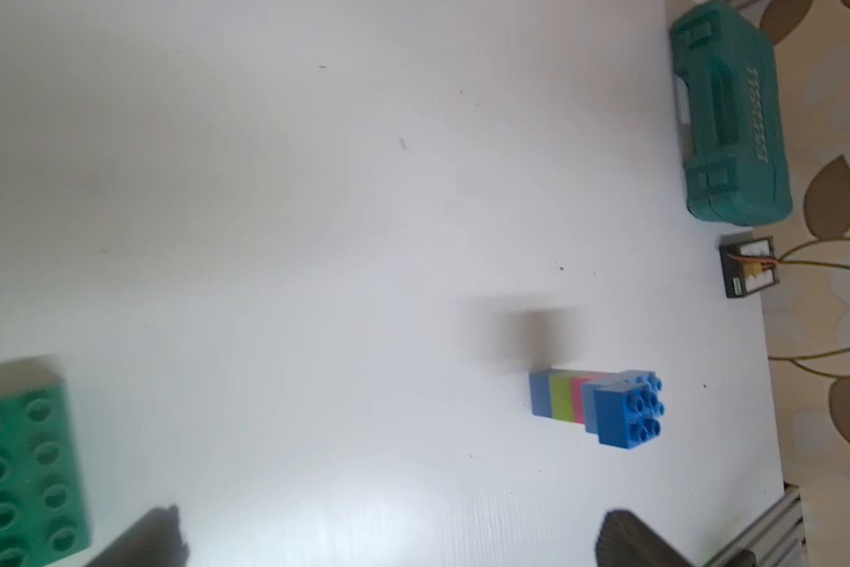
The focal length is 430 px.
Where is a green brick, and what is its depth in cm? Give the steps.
Position in the image: (16, 430)
Endpoints: (9, 397), (42, 566)
Size in the image = √((42 - 9)² + (566 - 397)²) = 172 px
Actual size ≈ 6.3 cm
Depth = focal length · actual size / size in the image = 430 · 6.3 / 172 = 15.8 cm
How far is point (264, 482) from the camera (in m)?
0.231
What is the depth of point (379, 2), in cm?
30.1
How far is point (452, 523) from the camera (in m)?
0.295
